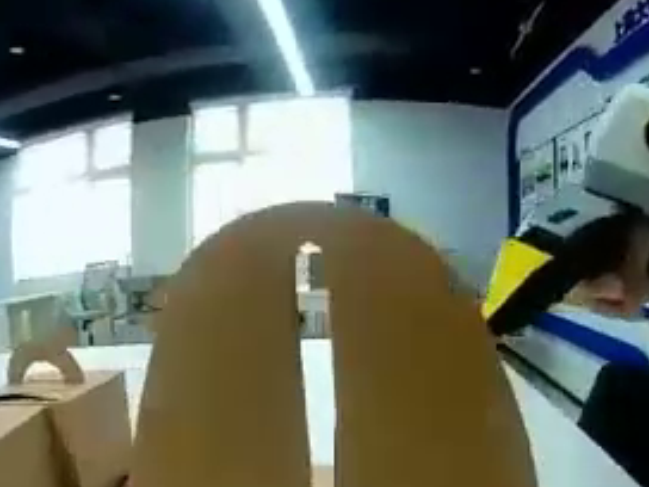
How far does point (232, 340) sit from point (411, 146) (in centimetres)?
477.9

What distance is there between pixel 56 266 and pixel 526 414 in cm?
521.2

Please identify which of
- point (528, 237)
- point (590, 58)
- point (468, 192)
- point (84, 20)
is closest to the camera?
point (528, 237)

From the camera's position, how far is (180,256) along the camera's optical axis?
15.578 ft

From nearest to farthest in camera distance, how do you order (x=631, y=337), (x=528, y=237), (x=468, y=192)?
(x=528, y=237)
(x=631, y=337)
(x=468, y=192)

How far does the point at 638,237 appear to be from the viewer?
233 mm

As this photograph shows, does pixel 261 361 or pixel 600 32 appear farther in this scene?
pixel 600 32

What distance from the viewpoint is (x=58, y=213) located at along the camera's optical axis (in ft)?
15.73

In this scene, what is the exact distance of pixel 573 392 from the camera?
2932 mm

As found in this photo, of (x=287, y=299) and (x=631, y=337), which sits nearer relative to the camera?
(x=287, y=299)

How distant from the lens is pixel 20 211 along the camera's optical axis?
4.79 m

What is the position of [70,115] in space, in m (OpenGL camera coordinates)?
(-2.530, 1.492, -4.649)

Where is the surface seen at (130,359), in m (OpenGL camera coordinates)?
(-0.341, -0.186, -0.821)

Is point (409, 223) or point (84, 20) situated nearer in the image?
point (84, 20)

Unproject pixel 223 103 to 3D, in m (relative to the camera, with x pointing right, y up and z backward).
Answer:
(-0.986, 1.451, -4.898)

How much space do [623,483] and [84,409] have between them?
0.40 m

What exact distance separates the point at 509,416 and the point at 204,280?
0.165 ft

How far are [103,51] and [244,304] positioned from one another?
4.21 metres

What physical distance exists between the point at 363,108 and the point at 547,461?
4640 millimetres

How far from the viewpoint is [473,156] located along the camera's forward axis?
4599 millimetres

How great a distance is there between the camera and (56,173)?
4821 mm

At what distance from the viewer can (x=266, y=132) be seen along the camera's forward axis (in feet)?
15.98

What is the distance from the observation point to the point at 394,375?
0.07 meters
